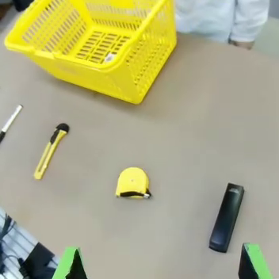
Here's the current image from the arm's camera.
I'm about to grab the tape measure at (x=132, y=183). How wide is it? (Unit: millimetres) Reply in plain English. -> For the tape measure at (x=132, y=183), the width is 63 millimetres.
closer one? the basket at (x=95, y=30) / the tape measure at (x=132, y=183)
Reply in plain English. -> The basket at (x=95, y=30) and the tape measure at (x=132, y=183) differ in depth, and the closer of them is the tape measure.
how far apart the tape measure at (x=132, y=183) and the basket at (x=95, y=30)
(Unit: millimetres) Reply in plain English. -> In the real scene, the tape measure at (x=132, y=183) and the basket at (x=95, y=30) are separated by 475 millimetres, point to point.
